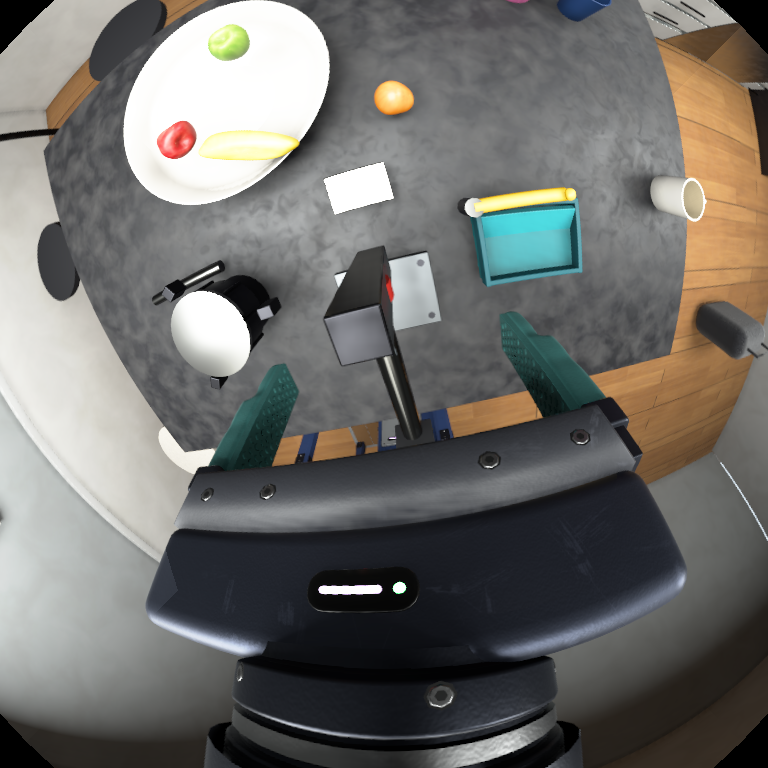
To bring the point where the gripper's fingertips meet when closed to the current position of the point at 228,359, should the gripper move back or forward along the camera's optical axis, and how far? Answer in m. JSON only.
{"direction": "forward", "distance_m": 0.249}

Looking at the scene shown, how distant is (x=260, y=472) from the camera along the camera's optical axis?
0.235ft

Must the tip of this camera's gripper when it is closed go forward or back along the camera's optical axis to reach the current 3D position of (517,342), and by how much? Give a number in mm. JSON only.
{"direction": "back", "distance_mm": 35}

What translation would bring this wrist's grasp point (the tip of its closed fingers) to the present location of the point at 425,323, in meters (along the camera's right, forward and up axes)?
(0.064, 0.343, 0.085)

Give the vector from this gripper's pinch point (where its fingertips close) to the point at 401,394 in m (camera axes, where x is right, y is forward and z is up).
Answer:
(0.014, 0.165, -0.026)

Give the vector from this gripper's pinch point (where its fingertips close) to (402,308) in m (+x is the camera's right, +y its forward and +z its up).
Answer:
(0.026, 0.329, 0.107)

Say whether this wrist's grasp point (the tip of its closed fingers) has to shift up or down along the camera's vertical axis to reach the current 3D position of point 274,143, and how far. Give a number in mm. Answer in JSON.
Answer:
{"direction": "up", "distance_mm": 268}

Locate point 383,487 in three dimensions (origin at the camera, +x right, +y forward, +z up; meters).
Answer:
(0.000, 0.059, -0.021)

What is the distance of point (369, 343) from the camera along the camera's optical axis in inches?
7.03

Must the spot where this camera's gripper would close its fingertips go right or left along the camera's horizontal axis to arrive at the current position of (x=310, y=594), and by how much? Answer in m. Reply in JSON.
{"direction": "left", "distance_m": 0.017}

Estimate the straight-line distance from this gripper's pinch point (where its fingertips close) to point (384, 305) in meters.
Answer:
0.046

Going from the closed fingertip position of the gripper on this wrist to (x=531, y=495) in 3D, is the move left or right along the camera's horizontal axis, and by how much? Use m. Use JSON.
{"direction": "right", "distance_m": 0.022}

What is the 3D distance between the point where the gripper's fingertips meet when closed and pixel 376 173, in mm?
350

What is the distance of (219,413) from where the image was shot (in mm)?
645

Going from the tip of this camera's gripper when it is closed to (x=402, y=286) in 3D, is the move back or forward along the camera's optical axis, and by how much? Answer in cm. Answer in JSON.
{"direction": "forward", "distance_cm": 30.8}

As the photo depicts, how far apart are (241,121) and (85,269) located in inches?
19.59

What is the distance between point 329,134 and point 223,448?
1.502 ft

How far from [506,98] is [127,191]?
67.8 cm

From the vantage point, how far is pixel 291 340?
21.23 inches

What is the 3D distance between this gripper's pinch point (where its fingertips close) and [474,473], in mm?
102
